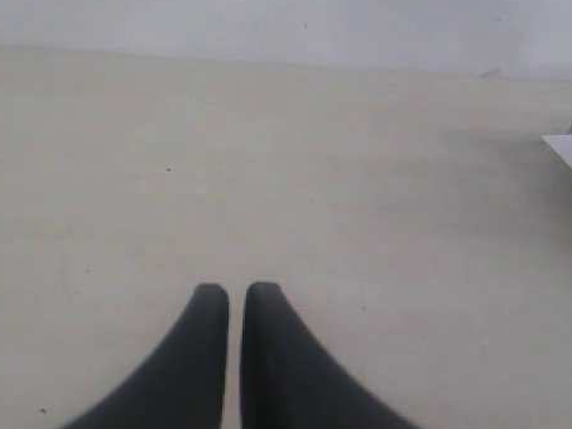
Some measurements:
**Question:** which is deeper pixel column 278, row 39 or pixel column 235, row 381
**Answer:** pixel column 278, row 39

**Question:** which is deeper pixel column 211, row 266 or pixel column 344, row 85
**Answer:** pixel column 344, row 85

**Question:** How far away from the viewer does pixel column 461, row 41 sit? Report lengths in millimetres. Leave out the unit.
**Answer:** 706

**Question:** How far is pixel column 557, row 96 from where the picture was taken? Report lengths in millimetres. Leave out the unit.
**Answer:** 714

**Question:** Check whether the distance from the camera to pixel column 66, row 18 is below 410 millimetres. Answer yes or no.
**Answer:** no

